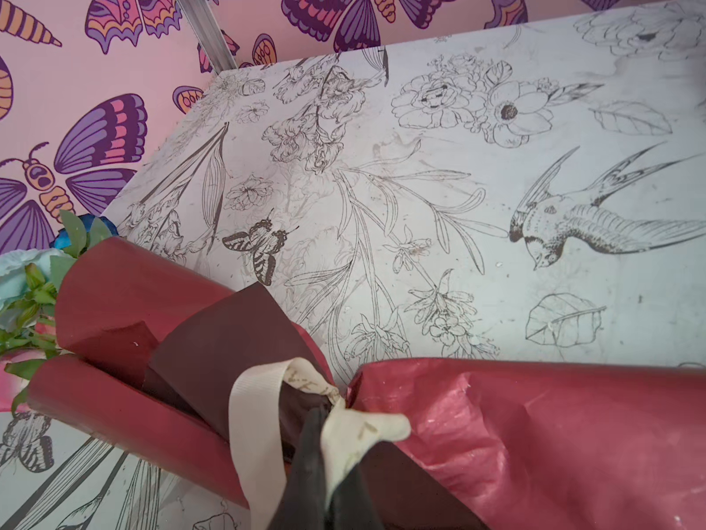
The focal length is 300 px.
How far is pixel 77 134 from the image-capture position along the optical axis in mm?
393

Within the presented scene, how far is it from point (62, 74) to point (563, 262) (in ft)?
2.030

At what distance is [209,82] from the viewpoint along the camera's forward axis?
0.587 metres

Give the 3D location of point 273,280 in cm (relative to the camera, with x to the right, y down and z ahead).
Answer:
(-7.6, 1.3, 27.2)

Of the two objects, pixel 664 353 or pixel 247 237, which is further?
pixel 247 237

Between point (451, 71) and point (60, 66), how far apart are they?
1.716 ft

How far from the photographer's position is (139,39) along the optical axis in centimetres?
45.3

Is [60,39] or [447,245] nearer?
[447,245]

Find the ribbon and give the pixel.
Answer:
(254, 403)

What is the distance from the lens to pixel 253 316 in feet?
0.561

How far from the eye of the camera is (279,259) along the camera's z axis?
0.928ft

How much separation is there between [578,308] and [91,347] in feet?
1.037

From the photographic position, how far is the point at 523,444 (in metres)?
0.135

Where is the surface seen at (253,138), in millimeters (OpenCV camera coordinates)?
(-143, -168, 407)

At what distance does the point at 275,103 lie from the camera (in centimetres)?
44.3

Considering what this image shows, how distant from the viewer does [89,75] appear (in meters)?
0.397

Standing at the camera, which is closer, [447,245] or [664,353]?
[664,353]

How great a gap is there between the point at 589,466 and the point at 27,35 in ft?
2.113
